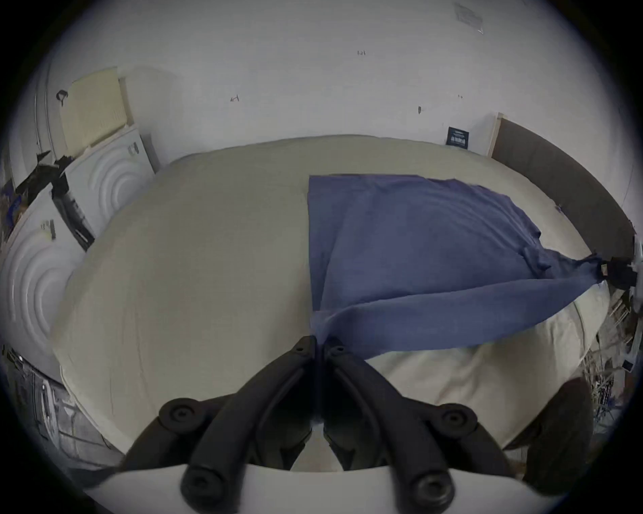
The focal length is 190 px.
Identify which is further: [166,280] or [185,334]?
[166,280]

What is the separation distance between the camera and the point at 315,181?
42.2cm

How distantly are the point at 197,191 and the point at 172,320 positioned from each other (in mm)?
413

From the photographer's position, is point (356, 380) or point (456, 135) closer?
point (356, 380)

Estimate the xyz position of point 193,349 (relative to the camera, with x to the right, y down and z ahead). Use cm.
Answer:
(-16.2, 11.6, 18.8)

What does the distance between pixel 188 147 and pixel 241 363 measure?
1.233m

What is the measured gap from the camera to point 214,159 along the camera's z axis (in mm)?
704

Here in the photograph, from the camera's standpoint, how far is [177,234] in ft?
1.106

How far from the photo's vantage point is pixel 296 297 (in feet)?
0.777

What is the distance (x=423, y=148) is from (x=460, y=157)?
19.5 centimetres

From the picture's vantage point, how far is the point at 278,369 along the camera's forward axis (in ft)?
0.247

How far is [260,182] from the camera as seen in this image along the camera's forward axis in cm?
46.3

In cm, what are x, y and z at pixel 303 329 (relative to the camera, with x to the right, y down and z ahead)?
(-2.0, 8.3, 20.8)

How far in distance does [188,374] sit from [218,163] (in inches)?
29.65

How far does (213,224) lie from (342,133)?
86.0 centimetres

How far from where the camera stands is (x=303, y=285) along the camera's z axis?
24.7cm

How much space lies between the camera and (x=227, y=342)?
197 millimetres

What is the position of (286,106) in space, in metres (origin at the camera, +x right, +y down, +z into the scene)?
(-0.177, -0.759, 0.760)

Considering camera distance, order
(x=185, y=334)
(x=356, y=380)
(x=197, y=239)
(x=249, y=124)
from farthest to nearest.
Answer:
(x=249, y=124), (x=197, y=239), (x=185, y=334), (x=356, y=380)

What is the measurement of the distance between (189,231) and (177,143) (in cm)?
97.8

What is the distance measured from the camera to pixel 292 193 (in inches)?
16.22

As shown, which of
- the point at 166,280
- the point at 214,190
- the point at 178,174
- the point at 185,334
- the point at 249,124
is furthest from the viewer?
the point at 249,124
